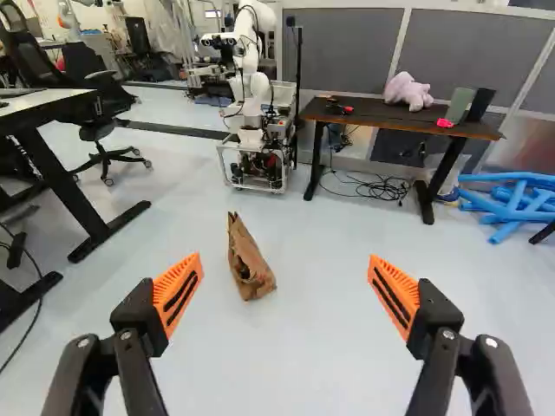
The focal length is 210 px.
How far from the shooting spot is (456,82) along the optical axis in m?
1.404

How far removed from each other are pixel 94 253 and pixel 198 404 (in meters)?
1.081

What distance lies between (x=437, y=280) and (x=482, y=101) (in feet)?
3.376

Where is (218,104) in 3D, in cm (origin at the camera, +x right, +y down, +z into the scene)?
(-121.5, -202.3, 374.5)

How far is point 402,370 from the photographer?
812 millimetres

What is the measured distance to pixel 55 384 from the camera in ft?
0.266

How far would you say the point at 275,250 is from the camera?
4.176 feet

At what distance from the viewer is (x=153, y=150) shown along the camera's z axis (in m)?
2.336

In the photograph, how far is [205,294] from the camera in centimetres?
105.3

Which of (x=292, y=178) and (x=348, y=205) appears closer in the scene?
(x=348, y=205)

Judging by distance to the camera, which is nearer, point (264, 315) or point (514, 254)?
point (264, 315)

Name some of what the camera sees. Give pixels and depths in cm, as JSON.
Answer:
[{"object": "dark-topped table", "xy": [388, 118], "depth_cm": 122.6}, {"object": "crumpled brown bag", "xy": [249, 263], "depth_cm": 86.1}, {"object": "pink plush toy", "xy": [408, 91], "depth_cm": 129.0}]

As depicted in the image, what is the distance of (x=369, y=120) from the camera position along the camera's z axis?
1.207 m

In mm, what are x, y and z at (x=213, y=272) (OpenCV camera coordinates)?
(-395, 313, 1146)

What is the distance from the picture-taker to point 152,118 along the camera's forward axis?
3197mm

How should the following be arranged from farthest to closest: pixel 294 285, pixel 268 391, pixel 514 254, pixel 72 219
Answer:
pixel 72 219 > pixel 514 254 > pixel 294 285 > pixel 268 391

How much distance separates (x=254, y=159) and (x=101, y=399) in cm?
160.1

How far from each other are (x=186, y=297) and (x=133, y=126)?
3.710 m
